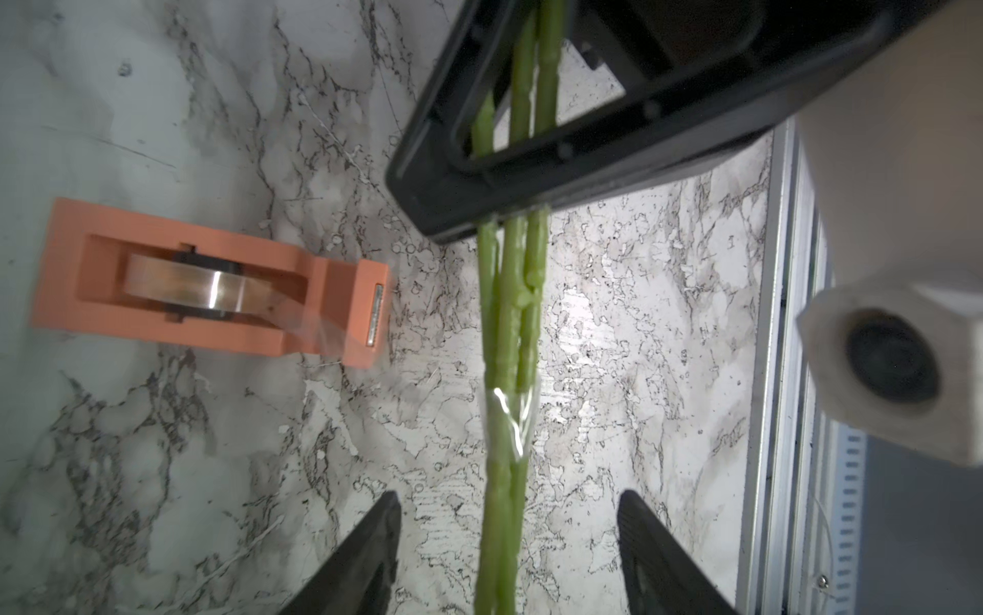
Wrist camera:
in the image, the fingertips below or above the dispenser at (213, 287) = below
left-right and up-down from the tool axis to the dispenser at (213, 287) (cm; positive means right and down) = (-10.5, -4.0)
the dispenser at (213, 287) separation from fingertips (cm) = 12.4
